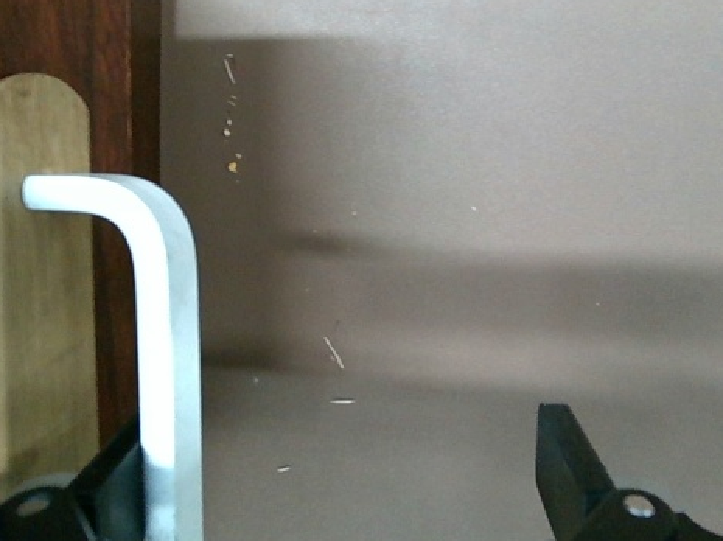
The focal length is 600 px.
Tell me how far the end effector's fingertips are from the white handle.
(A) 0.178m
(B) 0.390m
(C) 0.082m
(C)
